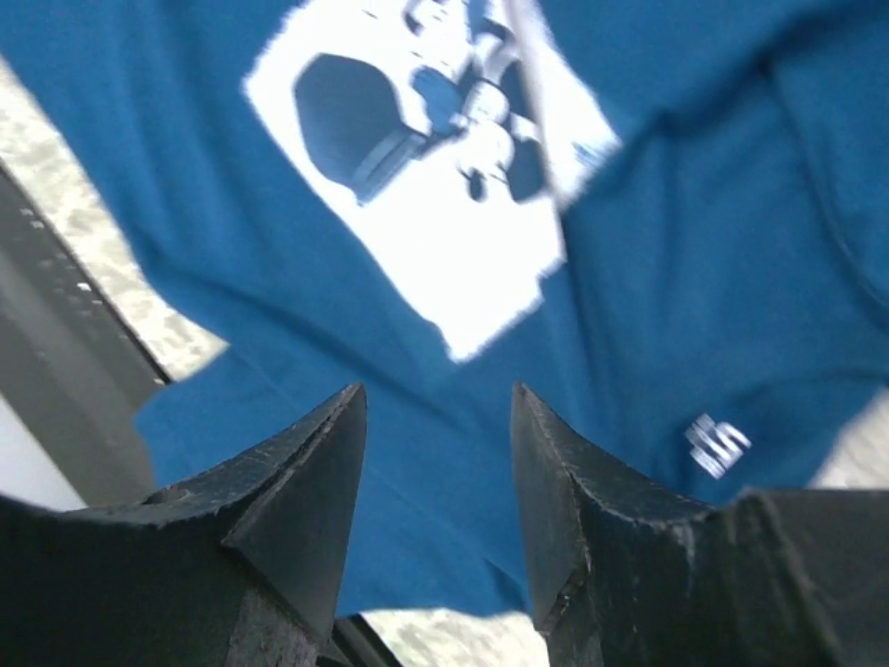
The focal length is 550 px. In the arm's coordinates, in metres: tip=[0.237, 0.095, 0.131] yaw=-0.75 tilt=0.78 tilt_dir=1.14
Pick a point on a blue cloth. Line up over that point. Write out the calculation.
Blue cloth: pixel (264, 149)
Where the gripper would land: (520, 335)
Gap right in the picture ~ -0.138 m
Gap up in the picture ~ 0.094 m
Picture right, in the arm's axes = (cos(yaw), sin(yaw)) = (cos(-0.75), sin(-0.75)) = (0.732, -0.682)
Picture up, in the arm's axes = (-sin(yaw), cos(yaw)) = (0.682, 0.732)
Move = gap right * picture right + gap up * picture up = -0.138 * (0.732, -0.682) + 0.094 * (0.682, 0.732) = (-0.037, 0.163) m
New position = tip + move = (0.237, 0.095) + (-0.037, 0.163) = (0.200, 0.258) m
Length of the move = sqrt((-0.037)**2 + 0.163**2) = 0.167 m
Lined up before moving (within 0.02 m)? 0.167 >= 0.02, so no
